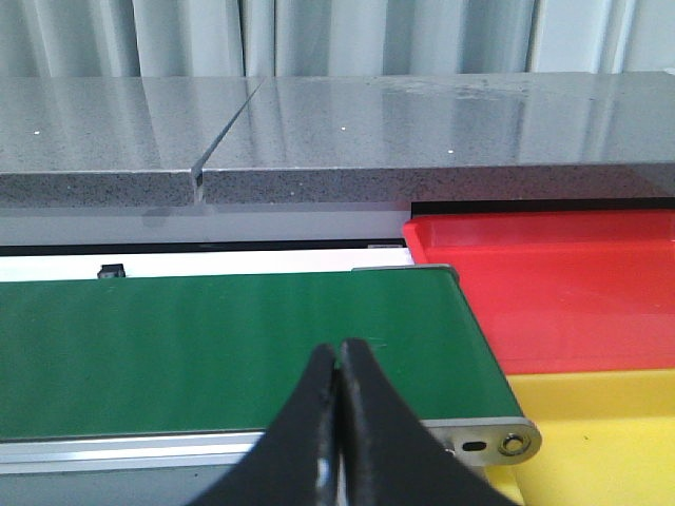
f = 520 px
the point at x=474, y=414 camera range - 257 millimetres
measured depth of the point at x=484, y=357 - 297 millimetres
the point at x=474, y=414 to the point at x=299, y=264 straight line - 310 millimetres
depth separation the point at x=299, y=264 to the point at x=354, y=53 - 512 millimetres
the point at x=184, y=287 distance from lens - 367 millimetres
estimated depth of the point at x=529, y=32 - 1042 millimetres
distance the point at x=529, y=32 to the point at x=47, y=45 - 972 millimetres
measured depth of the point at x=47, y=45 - 1065 millimetres
